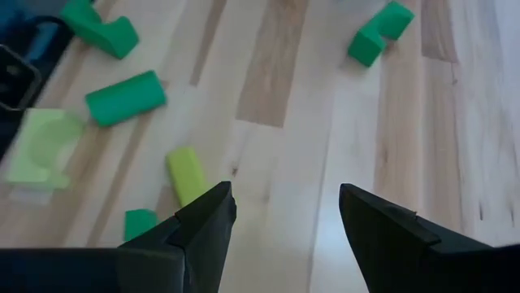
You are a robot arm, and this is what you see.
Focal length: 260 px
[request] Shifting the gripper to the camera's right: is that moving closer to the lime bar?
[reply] no
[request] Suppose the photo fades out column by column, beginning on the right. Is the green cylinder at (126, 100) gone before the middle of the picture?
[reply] no
